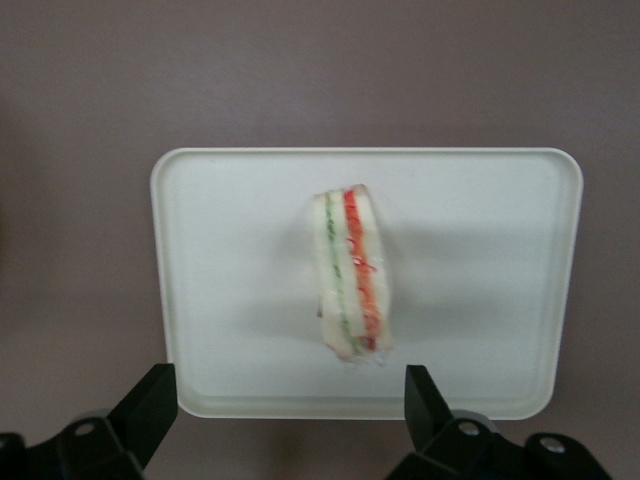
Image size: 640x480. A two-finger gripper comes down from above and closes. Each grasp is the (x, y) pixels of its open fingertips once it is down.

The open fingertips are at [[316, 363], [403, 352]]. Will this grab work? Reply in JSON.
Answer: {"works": false, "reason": "slips"}

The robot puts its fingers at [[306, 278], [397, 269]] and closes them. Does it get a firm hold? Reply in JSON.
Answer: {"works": true}

